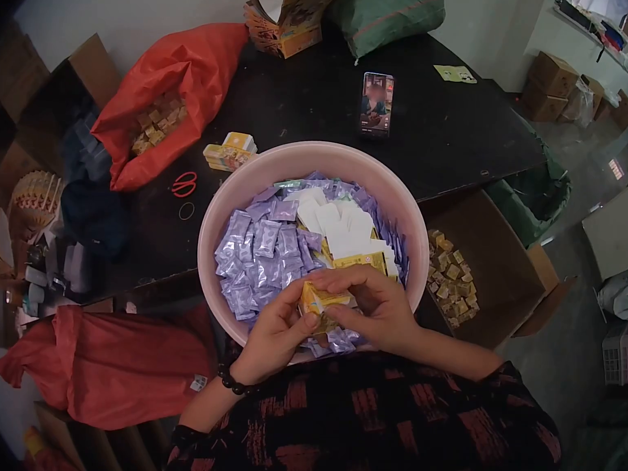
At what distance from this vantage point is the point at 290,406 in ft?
0.711

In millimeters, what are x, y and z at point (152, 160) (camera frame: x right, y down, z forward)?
(-461, -209, 580)

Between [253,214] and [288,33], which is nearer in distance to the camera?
[253,214]

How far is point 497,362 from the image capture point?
0.268 metres

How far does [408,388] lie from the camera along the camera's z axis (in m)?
0.213

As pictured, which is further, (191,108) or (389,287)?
(191,108)

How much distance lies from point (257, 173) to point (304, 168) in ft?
0.275

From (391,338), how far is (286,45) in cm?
94.1

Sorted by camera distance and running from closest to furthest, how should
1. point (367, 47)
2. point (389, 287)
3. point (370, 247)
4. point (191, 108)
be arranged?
point (389, 287) → point (370, 247) → point (191, 108) → point (367, 47)

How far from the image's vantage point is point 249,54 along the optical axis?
0.806m

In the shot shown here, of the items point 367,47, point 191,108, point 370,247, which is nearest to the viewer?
point 370,247

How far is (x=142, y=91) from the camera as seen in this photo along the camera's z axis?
1.571ft

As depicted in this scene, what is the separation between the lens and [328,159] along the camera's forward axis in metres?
0.398

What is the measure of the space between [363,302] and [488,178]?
0.475m

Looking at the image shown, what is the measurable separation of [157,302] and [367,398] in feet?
4.162

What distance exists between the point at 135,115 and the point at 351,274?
775 millimetres

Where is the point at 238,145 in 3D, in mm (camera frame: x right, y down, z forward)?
(-180, -211, 547)

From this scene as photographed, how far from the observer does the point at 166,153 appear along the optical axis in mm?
587

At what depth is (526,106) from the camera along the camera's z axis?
1.053 metres

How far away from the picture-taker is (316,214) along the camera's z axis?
36.9 centimetres

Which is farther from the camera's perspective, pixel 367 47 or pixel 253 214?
pixel 367 47

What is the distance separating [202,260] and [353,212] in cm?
24.7

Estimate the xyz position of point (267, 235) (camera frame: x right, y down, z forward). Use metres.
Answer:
(-0.073, 0.000, 0.389)
